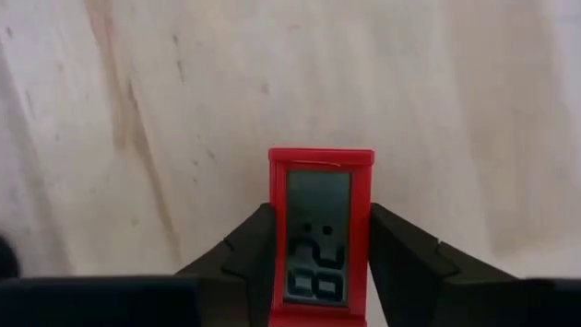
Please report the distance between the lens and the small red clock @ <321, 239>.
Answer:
9.8 cm from the camera.
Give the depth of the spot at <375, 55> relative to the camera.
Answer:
Estimated at 13.3 cm.
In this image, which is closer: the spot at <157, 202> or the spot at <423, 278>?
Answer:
The spot at <423, 278> is in front.
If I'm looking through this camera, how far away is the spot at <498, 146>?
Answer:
Looks like 13.7 cm.
